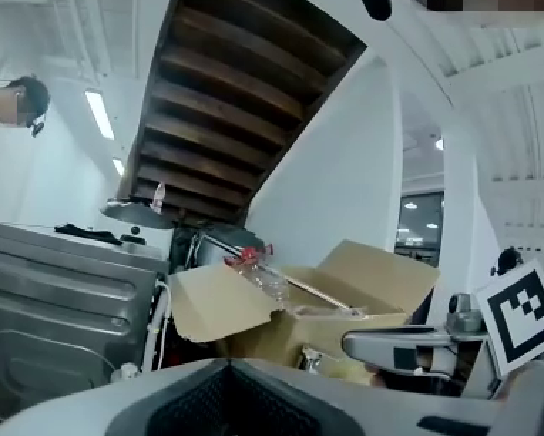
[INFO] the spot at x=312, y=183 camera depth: 1.8 meters
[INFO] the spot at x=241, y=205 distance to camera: 2.4 meters
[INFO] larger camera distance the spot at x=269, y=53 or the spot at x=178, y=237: The spot at x=178, y=237
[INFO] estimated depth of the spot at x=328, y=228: 1.4 meters
